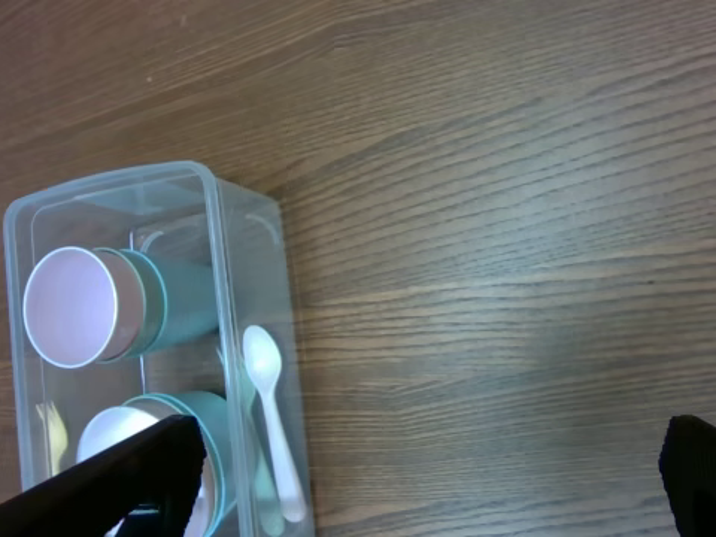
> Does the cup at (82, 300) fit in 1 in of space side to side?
no
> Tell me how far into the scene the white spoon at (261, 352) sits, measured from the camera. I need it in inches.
Maybe 14.9 in.
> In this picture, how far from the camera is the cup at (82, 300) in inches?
The depth is 11.7 in.
